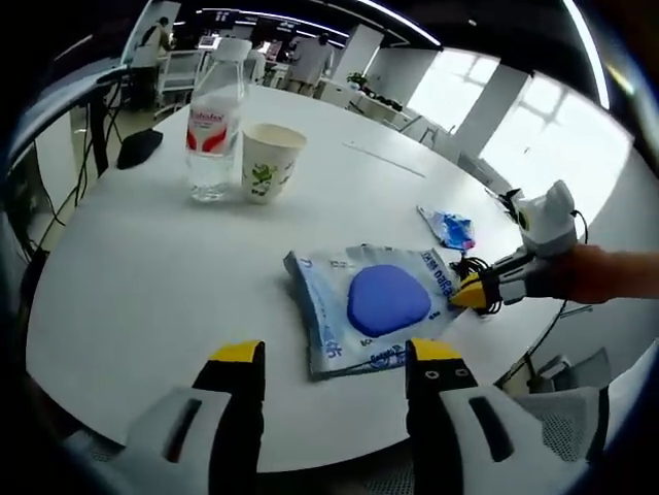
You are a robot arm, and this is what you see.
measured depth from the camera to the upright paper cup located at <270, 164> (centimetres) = 20.4
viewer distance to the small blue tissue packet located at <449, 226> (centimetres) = 41.1
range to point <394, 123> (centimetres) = 301.7
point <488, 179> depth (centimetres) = 211.5
